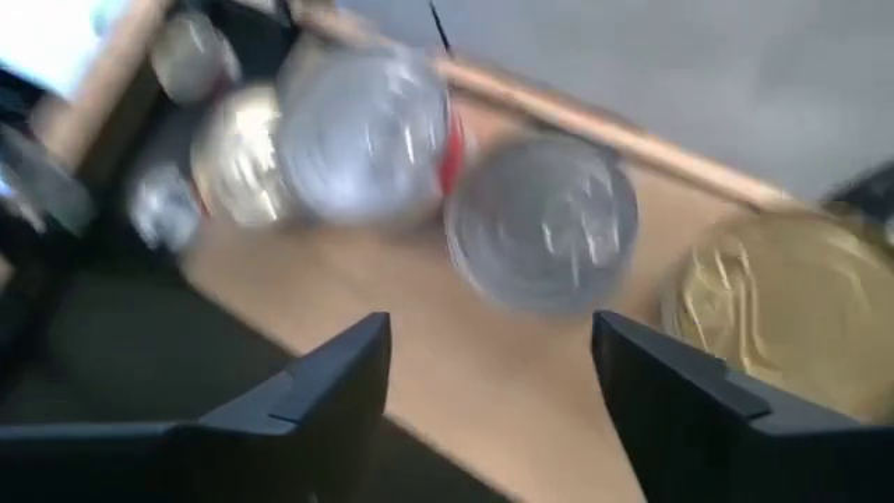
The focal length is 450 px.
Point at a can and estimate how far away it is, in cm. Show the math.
Pixel: (541, 218)
Endpoints: (446, 224), (637, 224)
Apparent size = 637 − 446 = 191 px
True size ≈ 8.7 cm
Distance = focal length × true size ÷ apparent size = 450 × 8.7 ÷ 191 = 20.5 cm
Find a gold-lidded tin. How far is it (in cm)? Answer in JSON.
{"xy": [777, 299], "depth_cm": 17.5}
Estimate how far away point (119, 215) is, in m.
0.57
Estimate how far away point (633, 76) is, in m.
0.47
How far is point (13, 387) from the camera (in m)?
0.57
